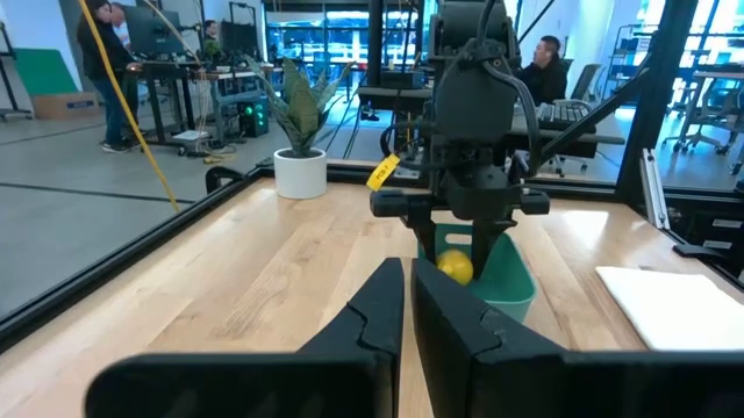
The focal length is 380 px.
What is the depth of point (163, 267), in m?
0.447
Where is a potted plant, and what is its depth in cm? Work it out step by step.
Pixel: (300, 114)
Edge pixels: (290, 198), (299, 73)
Apparent span = √((299 - 290)² + (198 - 73)²) = 125 px
True span ≈ 21.3 cm
Distance = focal length · true span / apparent span = 380 · 21.3 / 125 = 64.8 cm
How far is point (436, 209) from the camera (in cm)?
37.8
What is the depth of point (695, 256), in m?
0.506
